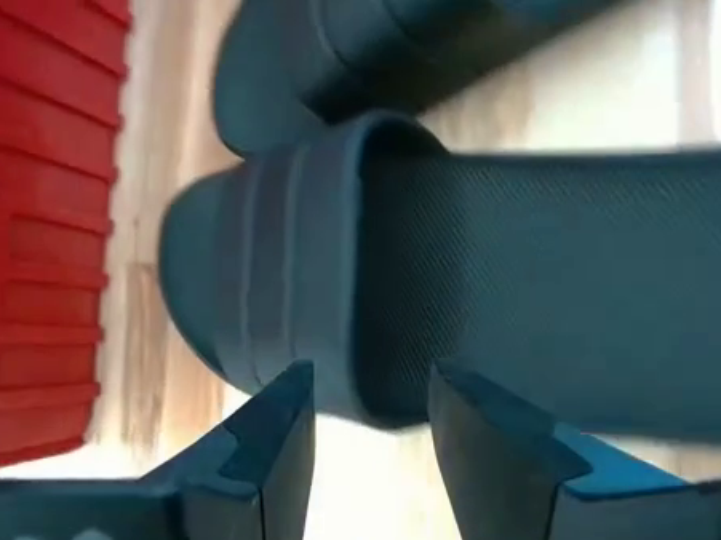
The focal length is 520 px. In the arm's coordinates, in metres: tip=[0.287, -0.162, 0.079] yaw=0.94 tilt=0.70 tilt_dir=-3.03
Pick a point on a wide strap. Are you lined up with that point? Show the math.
Wide strap: at (290, 206)
Spot straight below the gripper: (375, 383)
Error right in the image ≈ -0.043 m
Error up in the image ≈ 0.053 m
Image right, in the arm's axes = (cos(yaw), sin(yaw)) = (cos(0.94), sin(0.94)) = (0.590, 0.808)
Image up, in the arm's axes = (-sin(yaw), cos(yaw)) = (-0.808, 0.590)
Move = error right * image right + error up * image up = -0.043 * (0.590, 0.808) + 0.053 * (-0.808, 0.590) = (-0.068, -0.003) m
Target = tip + move = (0.287, -0.162) + (-0.068, -0.003) = (0.219, -0.165) m
Distance to move = sqrt((-0.068)^2 + (-0.003)^2) = 0.068 m
Lined up (within 0.02 m)? 0.068 >= 0.02, so no
